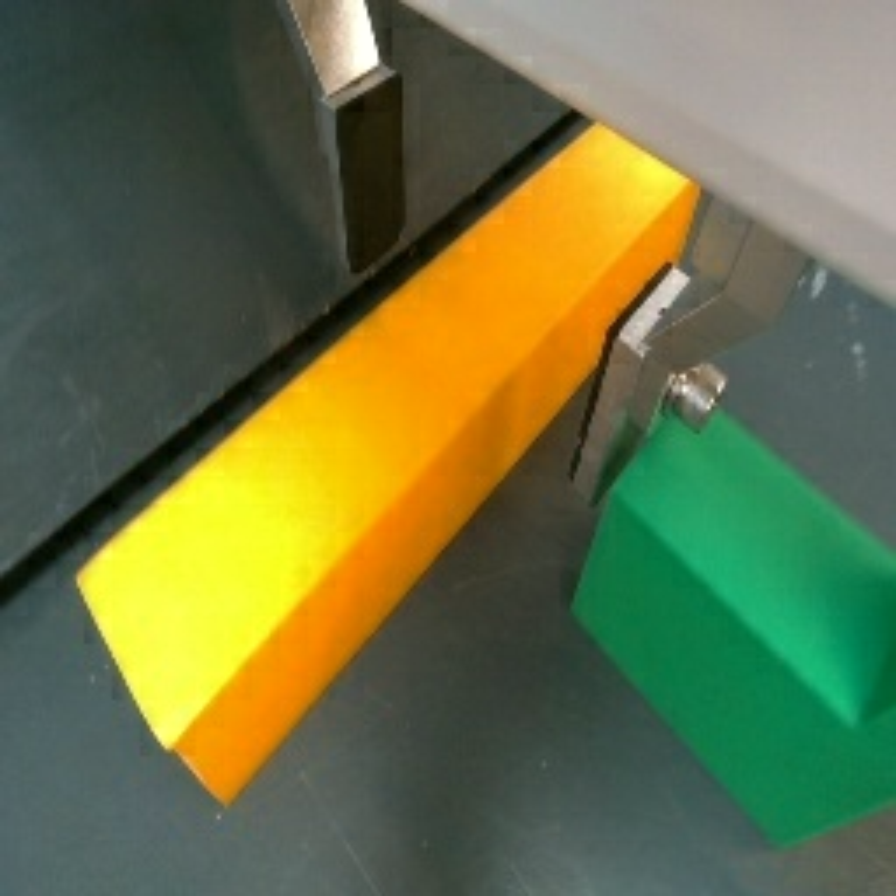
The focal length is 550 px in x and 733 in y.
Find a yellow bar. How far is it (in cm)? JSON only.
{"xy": [225, 607], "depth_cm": 10.7}
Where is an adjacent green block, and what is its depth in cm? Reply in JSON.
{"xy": [747, 607], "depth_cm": 9.8}
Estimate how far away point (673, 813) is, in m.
0.124
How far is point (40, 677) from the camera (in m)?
0.138
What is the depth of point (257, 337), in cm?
17.5
